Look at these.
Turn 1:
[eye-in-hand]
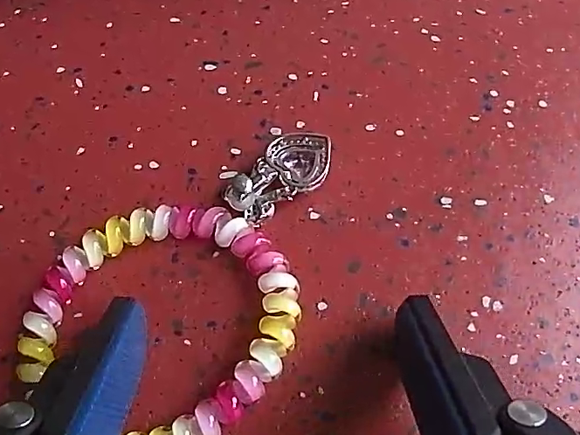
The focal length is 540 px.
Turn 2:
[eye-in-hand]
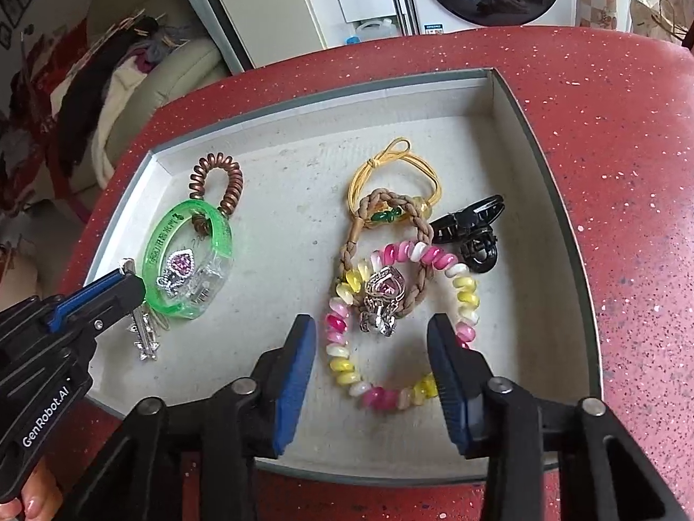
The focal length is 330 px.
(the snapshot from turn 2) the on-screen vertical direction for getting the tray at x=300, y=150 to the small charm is down
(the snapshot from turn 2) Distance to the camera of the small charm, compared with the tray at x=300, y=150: closer.
